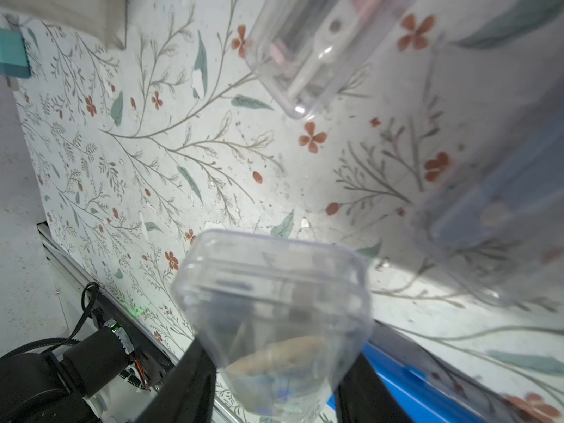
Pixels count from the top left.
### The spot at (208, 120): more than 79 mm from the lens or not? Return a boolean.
true

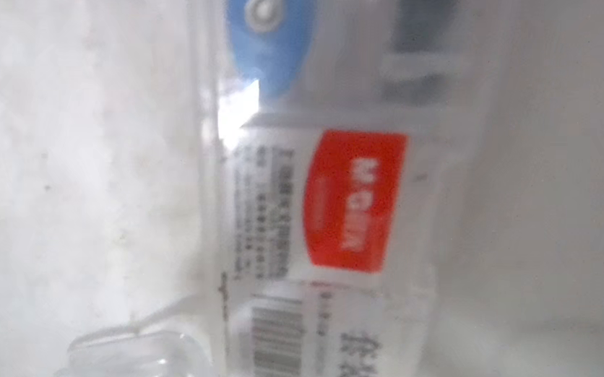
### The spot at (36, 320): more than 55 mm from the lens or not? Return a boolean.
true

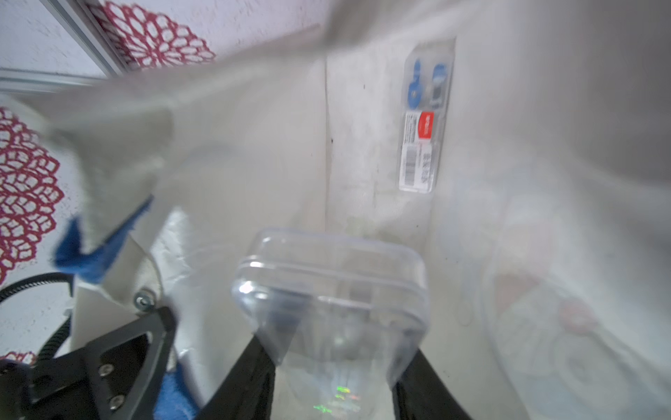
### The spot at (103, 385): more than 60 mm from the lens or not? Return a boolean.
true

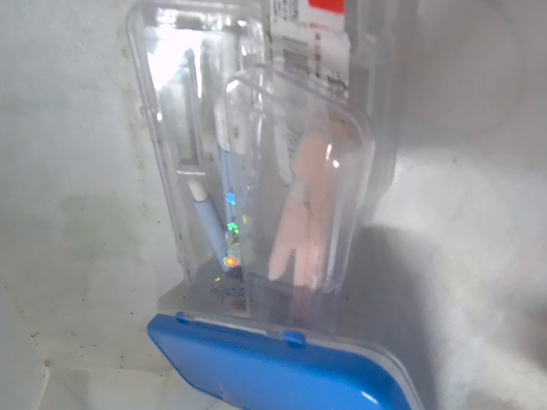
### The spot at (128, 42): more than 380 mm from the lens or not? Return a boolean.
false

